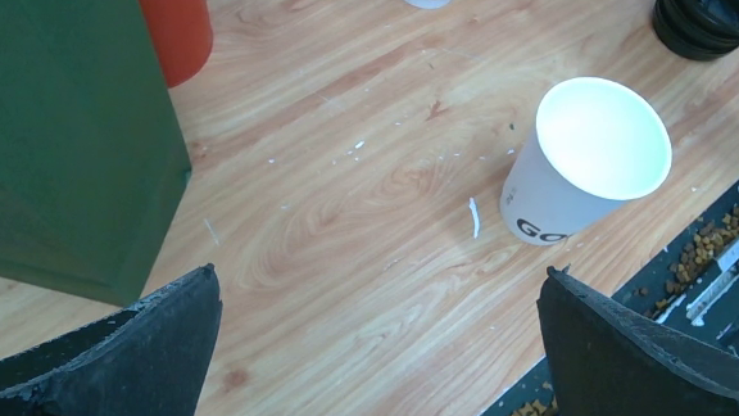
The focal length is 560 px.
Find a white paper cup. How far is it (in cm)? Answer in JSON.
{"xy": [595, 157], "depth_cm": 34.6}
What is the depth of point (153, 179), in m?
0.334
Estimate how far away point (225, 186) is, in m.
0.410
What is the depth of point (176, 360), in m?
0.116
